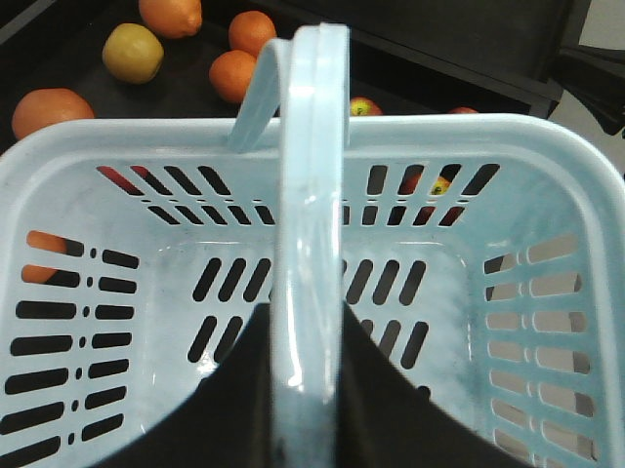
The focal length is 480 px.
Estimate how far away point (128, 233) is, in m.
0.30
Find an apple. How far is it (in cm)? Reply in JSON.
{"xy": [361, 106], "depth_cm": 62.9}
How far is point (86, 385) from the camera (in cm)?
27.0
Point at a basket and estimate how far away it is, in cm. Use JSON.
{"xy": [482, 283], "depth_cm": 30.4}
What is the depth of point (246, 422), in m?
0.07
